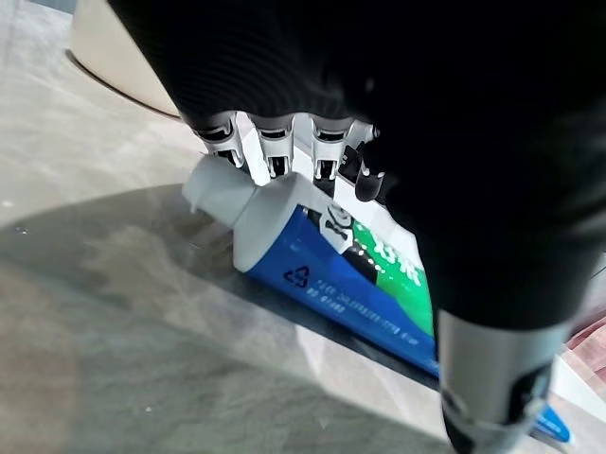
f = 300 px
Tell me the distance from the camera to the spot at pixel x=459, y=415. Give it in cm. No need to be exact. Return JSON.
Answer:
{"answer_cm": 8}
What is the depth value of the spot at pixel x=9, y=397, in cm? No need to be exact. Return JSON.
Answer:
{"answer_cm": 7}
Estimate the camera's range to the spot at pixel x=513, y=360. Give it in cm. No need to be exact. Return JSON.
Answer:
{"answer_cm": 6}
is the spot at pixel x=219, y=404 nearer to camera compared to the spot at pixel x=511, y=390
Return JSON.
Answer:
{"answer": false}
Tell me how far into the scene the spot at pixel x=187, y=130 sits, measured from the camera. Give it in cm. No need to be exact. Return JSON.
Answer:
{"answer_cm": 23}
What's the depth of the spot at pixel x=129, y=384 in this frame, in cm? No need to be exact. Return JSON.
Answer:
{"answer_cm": 9}
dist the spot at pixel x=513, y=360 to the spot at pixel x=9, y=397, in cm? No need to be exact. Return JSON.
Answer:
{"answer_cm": 11}
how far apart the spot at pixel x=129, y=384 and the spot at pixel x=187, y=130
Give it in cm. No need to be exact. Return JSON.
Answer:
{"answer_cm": 20}
